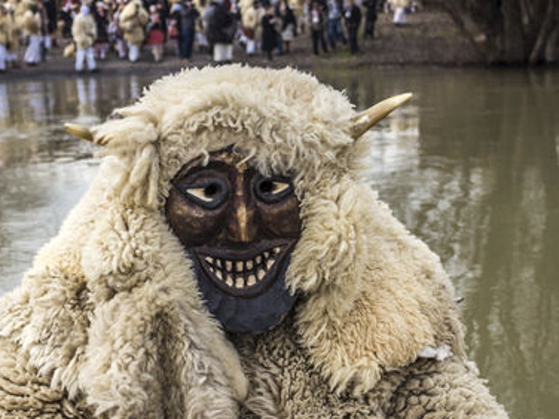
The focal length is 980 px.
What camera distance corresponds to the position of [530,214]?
6.72 meters

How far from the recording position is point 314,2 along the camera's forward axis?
98.8 ft

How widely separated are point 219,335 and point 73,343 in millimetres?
270

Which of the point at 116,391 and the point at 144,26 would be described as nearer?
the point at 116,391

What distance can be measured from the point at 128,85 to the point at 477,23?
915 cm

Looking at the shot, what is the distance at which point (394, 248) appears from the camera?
1.97 meters

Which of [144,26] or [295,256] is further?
[144,26]

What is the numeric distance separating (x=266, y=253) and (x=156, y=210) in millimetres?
224

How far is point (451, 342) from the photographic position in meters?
1.95

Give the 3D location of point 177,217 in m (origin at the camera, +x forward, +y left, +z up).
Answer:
(1.84, 0.19, -0.02)

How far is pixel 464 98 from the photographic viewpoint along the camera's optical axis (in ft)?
51.7

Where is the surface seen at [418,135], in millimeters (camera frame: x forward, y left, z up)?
(10912, -1526, 806)

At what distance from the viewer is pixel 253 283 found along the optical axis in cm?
188

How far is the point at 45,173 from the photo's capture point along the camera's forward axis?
890 centimetres

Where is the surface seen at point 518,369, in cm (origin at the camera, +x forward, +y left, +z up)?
(410, -99, -67)

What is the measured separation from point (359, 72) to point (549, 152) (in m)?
14.7

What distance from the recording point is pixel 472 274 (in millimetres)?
5361

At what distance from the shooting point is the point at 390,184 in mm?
7846

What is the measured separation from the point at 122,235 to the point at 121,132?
0.62 feet

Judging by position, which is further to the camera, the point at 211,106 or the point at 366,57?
the point at 366,57

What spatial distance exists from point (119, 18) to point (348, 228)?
26.7 metres
